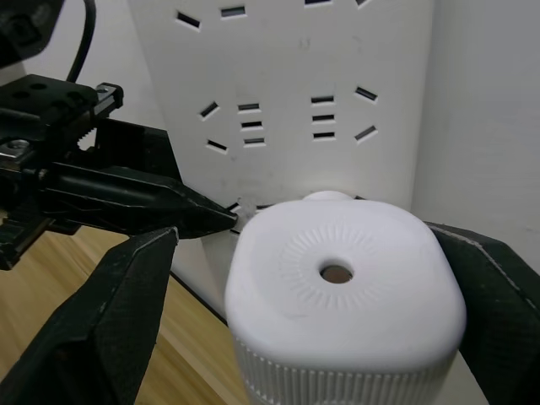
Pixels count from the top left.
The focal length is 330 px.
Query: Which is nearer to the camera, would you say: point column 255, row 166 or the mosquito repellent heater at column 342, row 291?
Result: the mosquito repellent heater at column 342, row 291
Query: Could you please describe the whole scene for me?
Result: A white, rounded device with ribbed sides and a hole in its top is in front of a white panel with several groups of socket slots. Black gripper parts come in from the sides, and a black cable is visible at the upper left. A pale wall and a wood-grain surface are in the background.
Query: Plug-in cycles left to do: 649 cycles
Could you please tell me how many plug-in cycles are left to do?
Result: There are 649 plug-in cycles left to do.
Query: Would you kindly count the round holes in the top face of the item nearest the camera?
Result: There is one round hole in the top face.
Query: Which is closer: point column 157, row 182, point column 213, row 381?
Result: point column 157, row 182
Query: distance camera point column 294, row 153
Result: about 0.114 m
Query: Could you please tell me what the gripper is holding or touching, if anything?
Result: The gripper's black fingers are around a white, rounded device with ribbed sides, though it isn't clear whether they are gripping it firmly.
